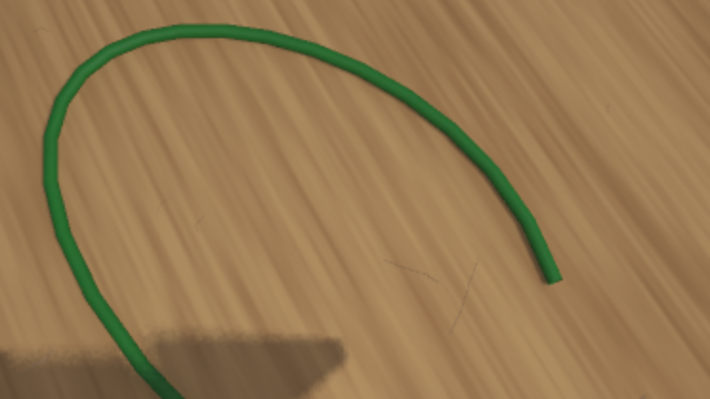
### Under 0.14 m from the camera, pixel (619, 191)?
A) No B) Yes
A

### Can you tell how far pixel (62, 239) is from the camera?
A) 0.317 m B) 0.196 m C) 0.121 m
B

### How far away does pixel (380, 29) sit from the point where this was shot?
A) 0.074 m B) 0.445 m C) 0.134 m D) 0.244 m
D

